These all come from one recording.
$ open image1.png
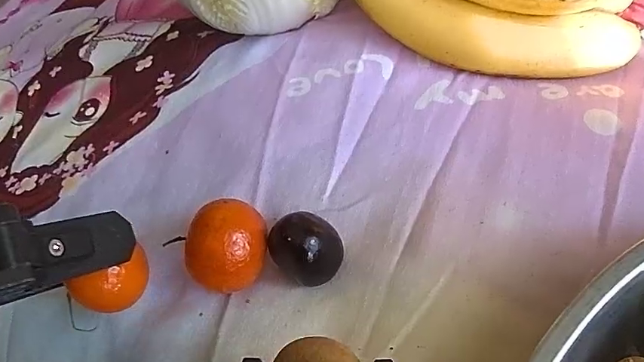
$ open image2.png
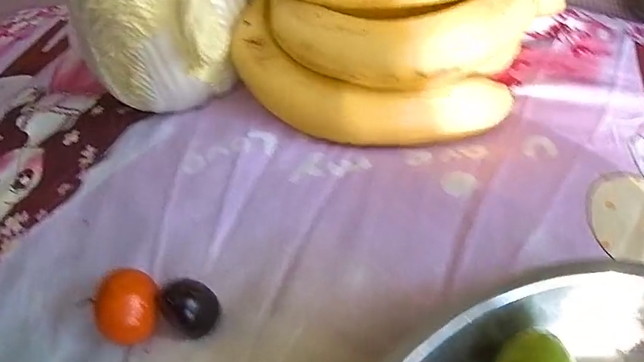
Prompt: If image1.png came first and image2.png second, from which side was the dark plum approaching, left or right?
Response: Right.

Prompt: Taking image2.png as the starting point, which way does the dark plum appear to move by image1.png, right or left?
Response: Right.

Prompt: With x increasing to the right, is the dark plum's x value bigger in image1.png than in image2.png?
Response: Yes.

